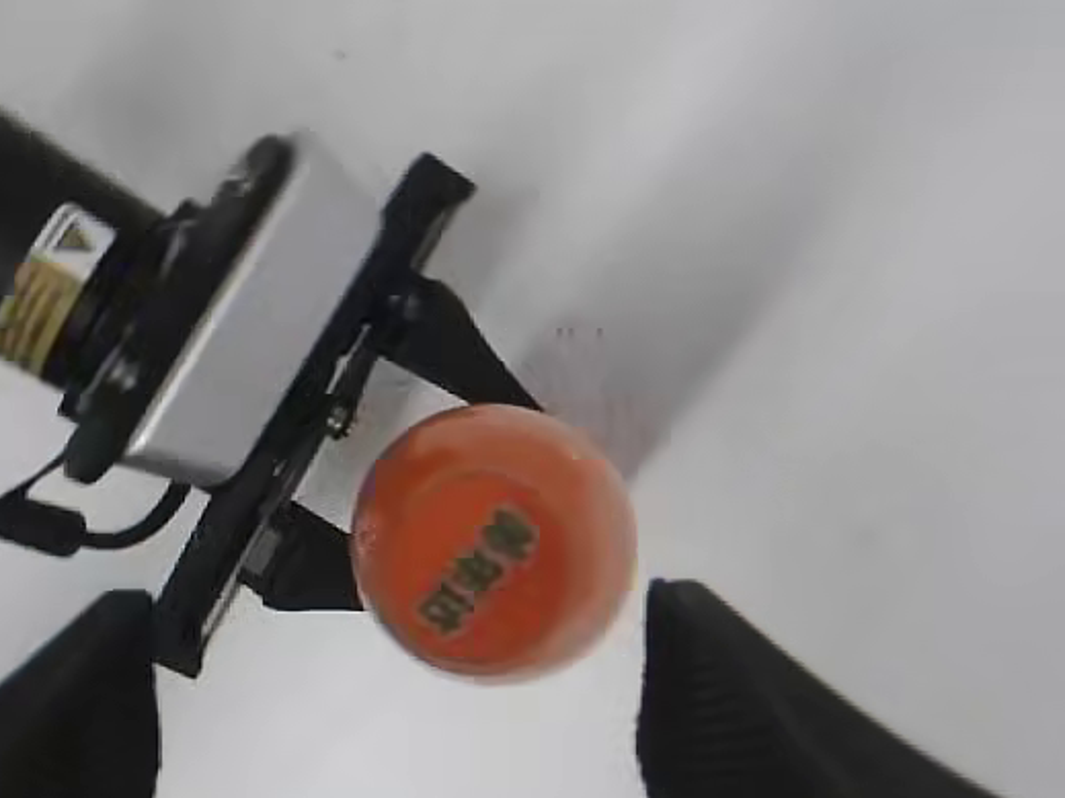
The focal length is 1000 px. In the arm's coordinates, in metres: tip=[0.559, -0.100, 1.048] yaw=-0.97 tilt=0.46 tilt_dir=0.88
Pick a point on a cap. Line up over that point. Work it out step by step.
Cap: pixel (495, 538)
Going straight down, the gripper lands at: (431, 622)
Error right in the image ≈ 0.010 m
Error up in the image ≈ 0.013 m
Image right, in the arm's axes = (cos(yaw), sin(yaw)) = (cos(-0.97), sin(-0.97)) = (0.565, -0.825)
Image up, in the arm's axes = (-sin(yaw), cos(yaw)) = (0.825, 0.565)
Move = error right × image right + error up × image up = 0.010 × (0.565, -0.825) + 0.013 × (0.825, 0.565) = (0.016, -0.001) m
New position = tip + move = (0.559, -0.100) + (0.016, -0.001) = (0.575, -0.101) m
Length of the move = √(0.016² + (-0.001)²) = 0.016 m
Lined up before the move (within 0.02 m)? 0.016 < 0.02, so yes
